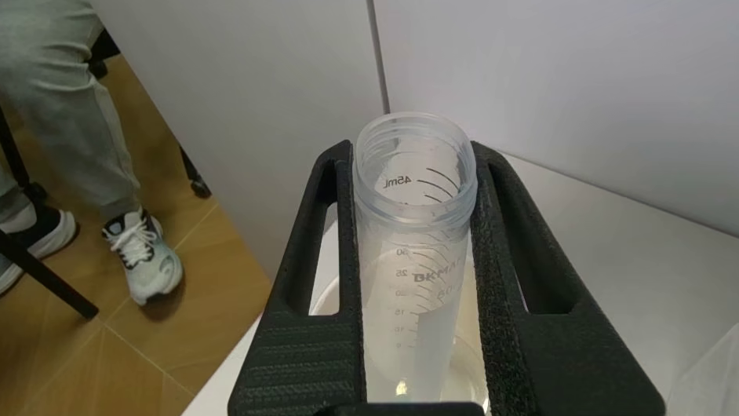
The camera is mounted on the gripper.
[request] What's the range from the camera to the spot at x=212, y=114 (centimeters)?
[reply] Roughly 62.3 centimeters.
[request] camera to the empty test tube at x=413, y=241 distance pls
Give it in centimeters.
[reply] Roughly 11.8 centimeters.
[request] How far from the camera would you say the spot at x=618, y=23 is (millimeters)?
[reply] Roughly 232 millimeters.
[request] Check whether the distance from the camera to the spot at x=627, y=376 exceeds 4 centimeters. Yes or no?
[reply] Yes.
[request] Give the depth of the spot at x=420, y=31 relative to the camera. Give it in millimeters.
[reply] Roughly 310 millimeters.
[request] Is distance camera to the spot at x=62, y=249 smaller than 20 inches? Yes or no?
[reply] No.
